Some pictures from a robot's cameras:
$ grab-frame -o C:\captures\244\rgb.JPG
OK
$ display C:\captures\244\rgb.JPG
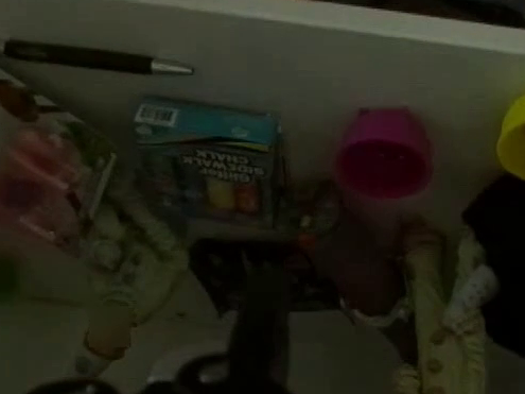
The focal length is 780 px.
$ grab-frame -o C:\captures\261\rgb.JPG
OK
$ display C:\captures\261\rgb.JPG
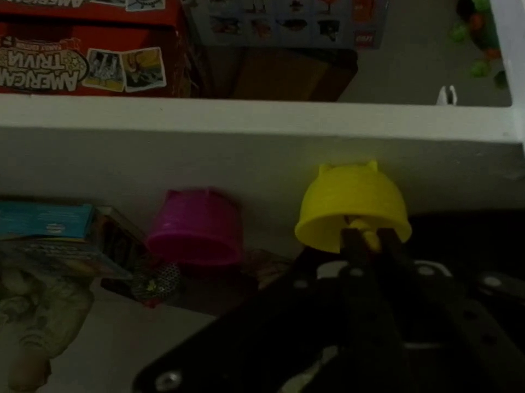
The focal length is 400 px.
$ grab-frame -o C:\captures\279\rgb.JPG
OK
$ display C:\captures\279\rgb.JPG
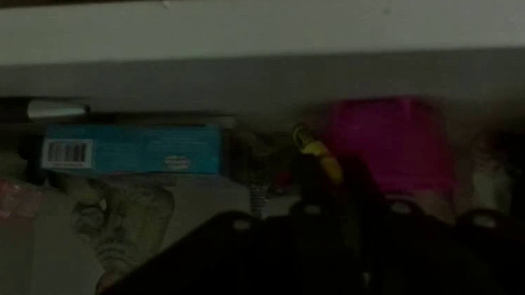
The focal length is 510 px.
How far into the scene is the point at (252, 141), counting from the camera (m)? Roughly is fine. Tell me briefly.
It's about 0.28 meters away.
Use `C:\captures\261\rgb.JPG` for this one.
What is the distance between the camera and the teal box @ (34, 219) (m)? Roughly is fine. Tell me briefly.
I'd say 0.27 meters.
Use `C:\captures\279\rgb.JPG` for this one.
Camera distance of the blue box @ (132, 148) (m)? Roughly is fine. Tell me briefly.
0.23 meters.
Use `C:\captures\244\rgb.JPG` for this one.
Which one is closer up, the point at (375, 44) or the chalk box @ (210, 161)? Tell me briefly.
The point at (375, 44), it seems.
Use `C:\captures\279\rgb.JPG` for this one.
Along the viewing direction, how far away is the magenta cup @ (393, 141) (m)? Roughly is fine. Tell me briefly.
Looks like 0.20 meters.
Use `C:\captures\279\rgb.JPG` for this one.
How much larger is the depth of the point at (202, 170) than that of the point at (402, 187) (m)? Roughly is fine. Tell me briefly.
Depth difference is 0.03 meters.
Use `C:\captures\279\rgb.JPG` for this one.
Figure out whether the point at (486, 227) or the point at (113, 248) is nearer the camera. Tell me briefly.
It looks like the point at (486, 227) is nearer.
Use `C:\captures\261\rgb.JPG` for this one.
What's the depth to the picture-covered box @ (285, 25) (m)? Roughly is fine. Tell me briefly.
0.40 meters.
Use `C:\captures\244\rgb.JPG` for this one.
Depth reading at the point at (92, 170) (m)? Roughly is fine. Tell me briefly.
It's about 0.52 meters away.
